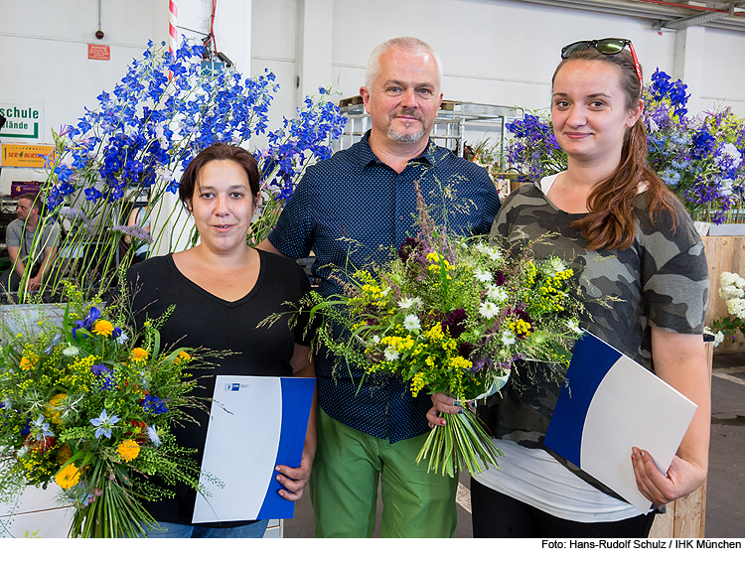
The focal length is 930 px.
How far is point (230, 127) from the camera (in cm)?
230.5
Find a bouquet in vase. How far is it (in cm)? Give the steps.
Location: (453, 326)
Edges: (268, 320), (575, 323)
Apparent size = √((575 - 268)² + (323 - 320)²) = 307 px
Actual size ≈ 55.5 cm
Distance from the camera = focal length · actual size / apparent size = 930 · 55.5 / 307 = 168.1 cm
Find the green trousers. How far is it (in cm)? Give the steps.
Location: (359, 487)
Edges: (313, 462), (457, 518)
Apparent size = √((457 - 313)² + (518 - 462)²) = 155 px
Actual size ≈ 35.4 cm
Distance from the camera = focal length · actual size / apparent size = 930 · 35.4 / 155 = 212.4 cm
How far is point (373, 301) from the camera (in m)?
1.701
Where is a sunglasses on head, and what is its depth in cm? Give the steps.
Location: (604, 50)
Edges: (561, 48), (636, 56)
Apparent size = √((636 - 561)² + (56 - 48)²) = 75 px
Actual size ≈ 14.5 cm
Distance from the camera = focal length · actual size / apparent size = 930 · 14.5 / 75 = 179.8 cm
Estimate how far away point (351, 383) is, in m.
2.089
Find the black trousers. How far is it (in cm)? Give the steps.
Location: (538, 521)
Edges: (471, 511), (648, 533)
Apparent size = √((648 - 471)² + (533 - 511)²) = 178 px
Actual size ≈ 36.5 cm
Distance from the camera = focal length · actual size / apparent size = 930 · 36.5 / 178 = 190.7 cm
